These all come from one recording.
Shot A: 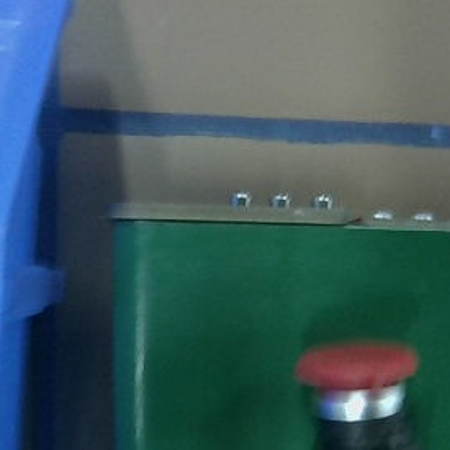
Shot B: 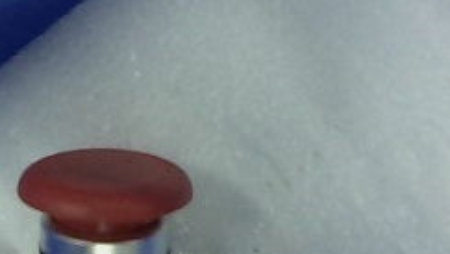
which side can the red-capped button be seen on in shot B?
left
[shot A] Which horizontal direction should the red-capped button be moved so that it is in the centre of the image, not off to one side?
left
